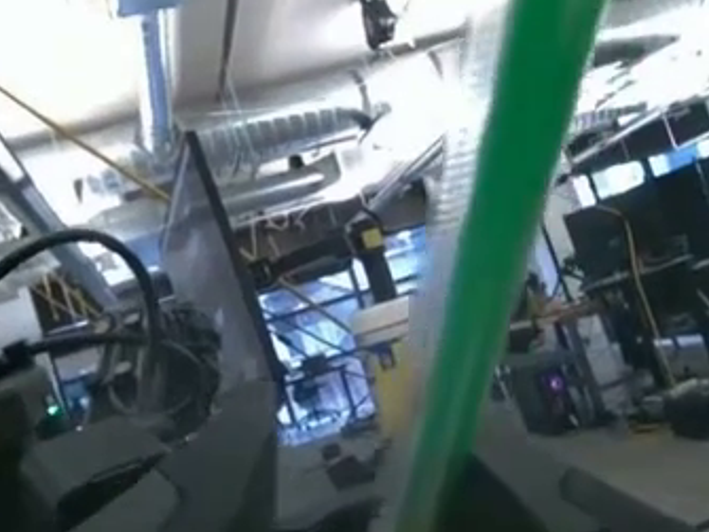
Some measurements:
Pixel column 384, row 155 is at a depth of 478.7 centimetres.
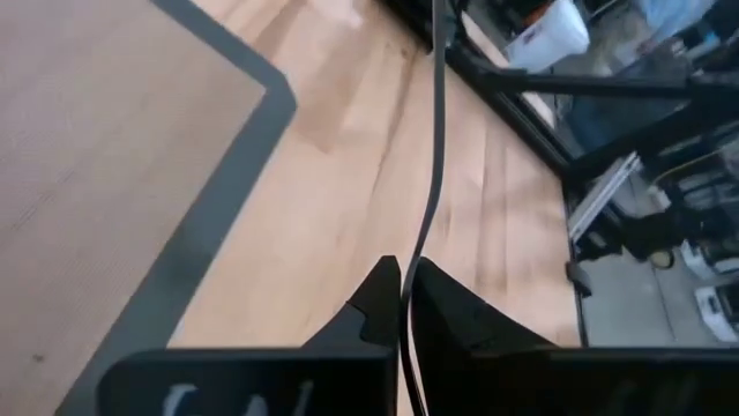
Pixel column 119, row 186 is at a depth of 18.9 centimetres.
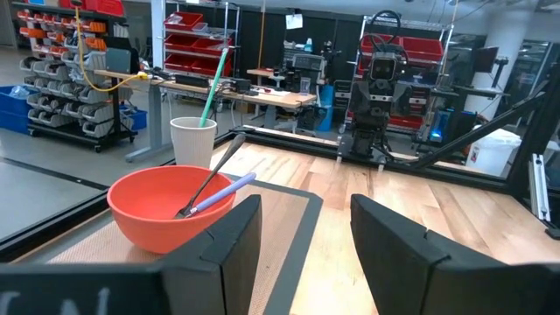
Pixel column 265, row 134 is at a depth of 85.1 centimetres.
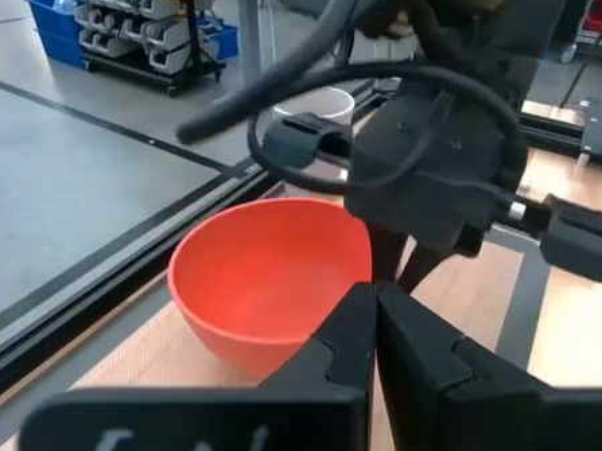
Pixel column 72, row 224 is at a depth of 185.8 centimetres.
